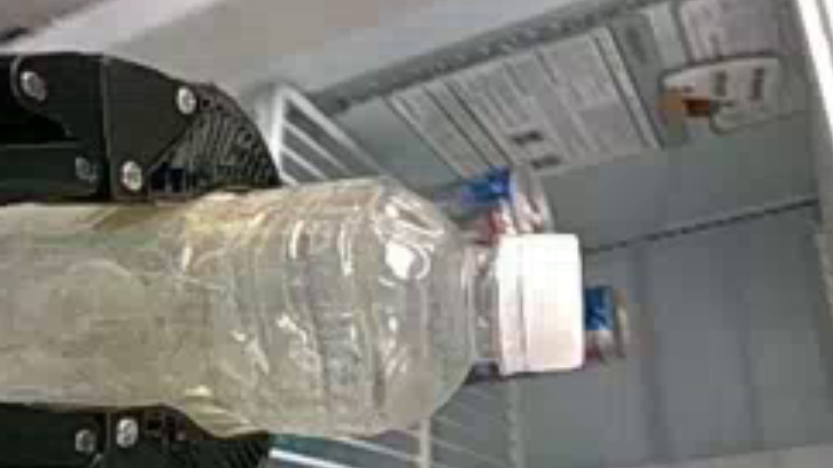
1. Please estimate how far the white cap seen at (542, 259) lies from the bottle seen at (290, 311). Measure in cm. Digits only.
5.1
2. Before I pick it up, is the white cap seen at (542, 259) wider than 4 centimetres? Return a boolean.
false
